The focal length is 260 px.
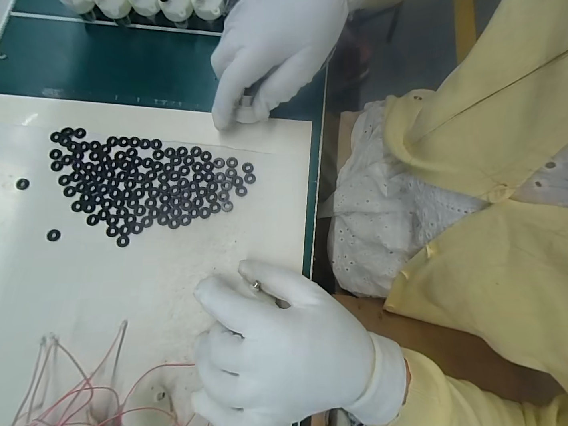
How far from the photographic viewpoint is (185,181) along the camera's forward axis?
24.5 centimetres

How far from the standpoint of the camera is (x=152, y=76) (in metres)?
0.275

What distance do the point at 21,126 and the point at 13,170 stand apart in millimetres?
46

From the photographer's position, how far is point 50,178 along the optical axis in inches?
9.53

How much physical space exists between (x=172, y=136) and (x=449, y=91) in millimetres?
254

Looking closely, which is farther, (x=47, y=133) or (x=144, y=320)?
(x=47, y=133)

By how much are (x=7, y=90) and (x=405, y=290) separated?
1.566 feet

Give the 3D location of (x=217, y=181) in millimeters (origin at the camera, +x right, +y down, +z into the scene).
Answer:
(-62, -30, 243)

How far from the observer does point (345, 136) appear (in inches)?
15.60

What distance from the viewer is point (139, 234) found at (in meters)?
0.234

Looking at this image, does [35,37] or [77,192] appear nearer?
[77,192]

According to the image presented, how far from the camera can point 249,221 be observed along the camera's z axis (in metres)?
0.238

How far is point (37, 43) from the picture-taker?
277 mm

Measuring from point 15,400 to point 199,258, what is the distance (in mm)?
172

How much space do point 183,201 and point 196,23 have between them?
0.197 metres

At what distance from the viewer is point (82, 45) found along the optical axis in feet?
0.913

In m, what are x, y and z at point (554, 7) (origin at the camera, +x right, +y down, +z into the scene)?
(0.157, -0.120, 0.151)

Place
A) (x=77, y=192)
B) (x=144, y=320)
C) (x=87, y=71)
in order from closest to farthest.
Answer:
(x=144, y=320) < (x=77, y=192) < (x=87, y=71)

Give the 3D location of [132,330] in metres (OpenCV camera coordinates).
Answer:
(-0.126, 0.098, 0.216)

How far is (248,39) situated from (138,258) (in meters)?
0.204

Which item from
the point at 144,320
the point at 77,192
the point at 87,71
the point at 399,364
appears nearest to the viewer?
the point at 399,364

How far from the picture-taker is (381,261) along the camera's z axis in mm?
351

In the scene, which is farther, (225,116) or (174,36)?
(174,36)
